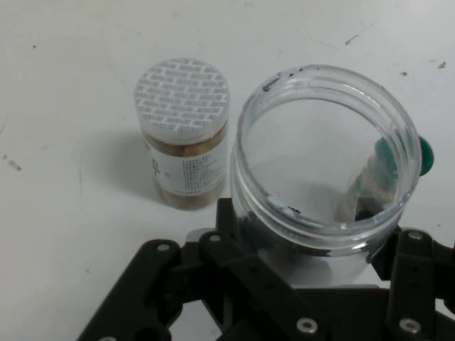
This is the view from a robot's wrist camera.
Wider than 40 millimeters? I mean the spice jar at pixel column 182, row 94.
yes
